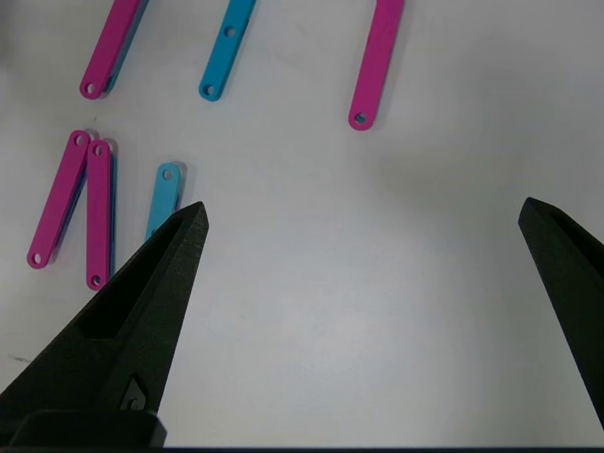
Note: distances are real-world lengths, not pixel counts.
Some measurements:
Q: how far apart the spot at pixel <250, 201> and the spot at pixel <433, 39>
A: Approximately 191 millimetres
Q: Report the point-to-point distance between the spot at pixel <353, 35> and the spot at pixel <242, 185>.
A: Approximately 149 millimetres
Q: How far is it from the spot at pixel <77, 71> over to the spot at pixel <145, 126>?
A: Approximately 85 millimetres
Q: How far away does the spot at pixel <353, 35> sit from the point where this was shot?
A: Approximately 322 millimetres
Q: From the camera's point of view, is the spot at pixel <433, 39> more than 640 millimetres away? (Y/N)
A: N
